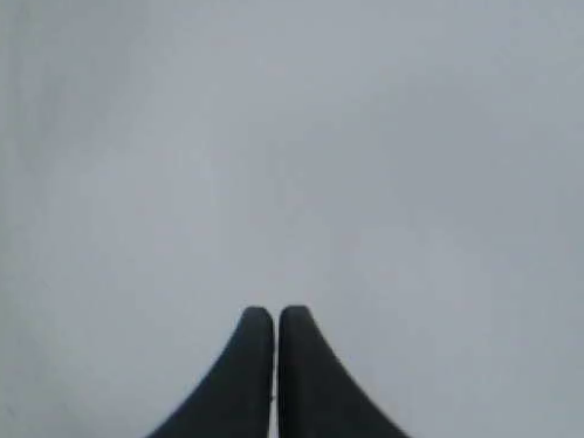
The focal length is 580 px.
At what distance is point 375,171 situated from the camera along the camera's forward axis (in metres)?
0.363

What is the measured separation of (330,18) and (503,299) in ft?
0.685

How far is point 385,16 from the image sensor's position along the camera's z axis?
14.79 inches

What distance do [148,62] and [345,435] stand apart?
1.165 ft

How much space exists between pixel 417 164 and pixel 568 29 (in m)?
0.128

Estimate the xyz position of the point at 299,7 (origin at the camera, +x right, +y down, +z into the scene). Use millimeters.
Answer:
(5, -142, 382)

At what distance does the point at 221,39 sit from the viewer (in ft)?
1.257

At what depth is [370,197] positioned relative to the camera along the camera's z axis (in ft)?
1.186

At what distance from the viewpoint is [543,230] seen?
1.151 feet

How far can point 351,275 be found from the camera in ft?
1.168

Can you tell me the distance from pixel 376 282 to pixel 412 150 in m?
0.086

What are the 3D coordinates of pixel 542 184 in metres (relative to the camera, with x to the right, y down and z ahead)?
(0.152, -0.021, 0.354)

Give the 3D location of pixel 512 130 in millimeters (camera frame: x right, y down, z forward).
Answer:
(137, -55, 360)

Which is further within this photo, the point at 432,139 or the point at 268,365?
the point at 432,139

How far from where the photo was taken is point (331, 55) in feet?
1.231

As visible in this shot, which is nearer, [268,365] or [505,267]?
[268,365]

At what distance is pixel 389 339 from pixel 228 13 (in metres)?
0.236

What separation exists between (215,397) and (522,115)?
1.083 ft

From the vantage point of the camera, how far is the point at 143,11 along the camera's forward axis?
391 mm

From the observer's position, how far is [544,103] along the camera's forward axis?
0.360 meters
